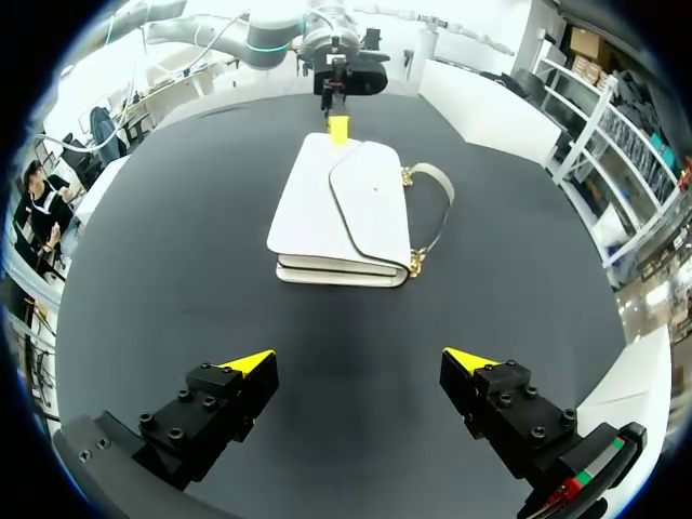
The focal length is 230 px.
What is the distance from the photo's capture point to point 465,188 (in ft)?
1.129

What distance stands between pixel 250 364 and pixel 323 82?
363mm

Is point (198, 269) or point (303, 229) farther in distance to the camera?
point (198, 269)

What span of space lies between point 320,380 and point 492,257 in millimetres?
264

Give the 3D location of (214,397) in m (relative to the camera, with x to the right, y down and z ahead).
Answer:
(-0.051, 0.046, 0.061)

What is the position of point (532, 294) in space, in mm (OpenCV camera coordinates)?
(248, 37, 256)

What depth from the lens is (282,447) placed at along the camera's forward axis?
15.4cm

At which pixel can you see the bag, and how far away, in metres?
(341, 212), 0.209 metres

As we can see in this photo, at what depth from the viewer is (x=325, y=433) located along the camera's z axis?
6.56 inches

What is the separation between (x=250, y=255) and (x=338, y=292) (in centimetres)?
11.3

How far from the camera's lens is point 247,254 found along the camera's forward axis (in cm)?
24.6

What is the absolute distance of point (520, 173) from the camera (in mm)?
416

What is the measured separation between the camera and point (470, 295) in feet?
0.810

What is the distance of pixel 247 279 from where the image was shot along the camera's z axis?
23.2 cm

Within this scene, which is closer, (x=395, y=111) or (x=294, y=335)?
(x=294, y=335)

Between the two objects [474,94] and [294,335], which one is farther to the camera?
[474,94]

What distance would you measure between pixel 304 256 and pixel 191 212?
234 millimetres

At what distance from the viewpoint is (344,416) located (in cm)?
17.6
